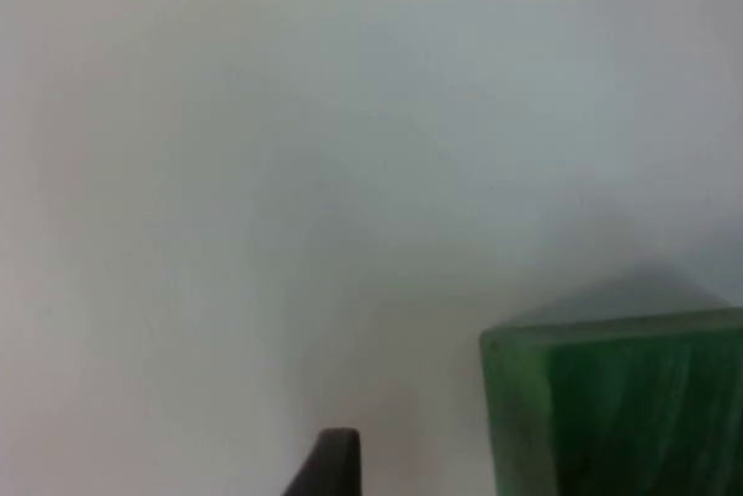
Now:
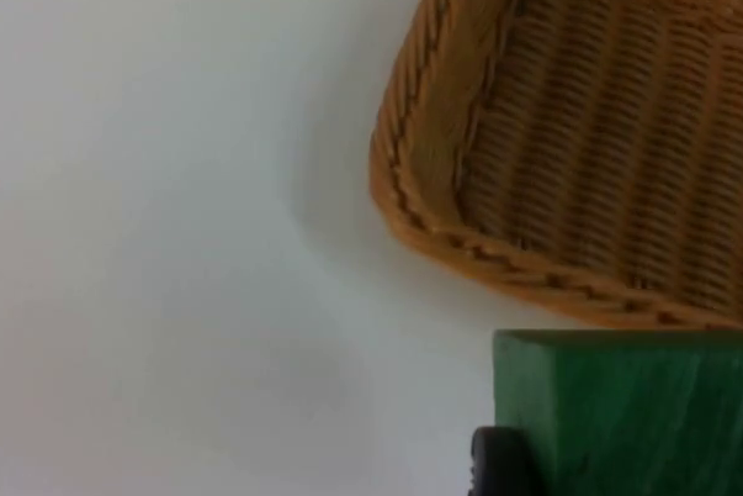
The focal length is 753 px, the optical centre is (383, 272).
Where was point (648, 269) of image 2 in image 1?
out of view
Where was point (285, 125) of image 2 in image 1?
out of view
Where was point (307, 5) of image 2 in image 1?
out of view
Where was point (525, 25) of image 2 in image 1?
out of view
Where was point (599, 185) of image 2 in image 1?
out of view
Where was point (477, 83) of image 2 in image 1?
out of view
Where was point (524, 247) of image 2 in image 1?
out of view
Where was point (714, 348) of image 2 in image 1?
on the gripper
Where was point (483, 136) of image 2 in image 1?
out of view
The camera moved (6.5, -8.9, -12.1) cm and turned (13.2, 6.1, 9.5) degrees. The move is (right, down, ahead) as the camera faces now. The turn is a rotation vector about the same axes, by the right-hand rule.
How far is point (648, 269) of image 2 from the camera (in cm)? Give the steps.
Match in image 1: out of view, so can't triangulate
Estimated depth: about 30.2 cm
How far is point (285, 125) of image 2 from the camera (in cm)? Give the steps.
Match in image 1: out of view, so can't triangulate
Estimated depth: about 31.8 cm
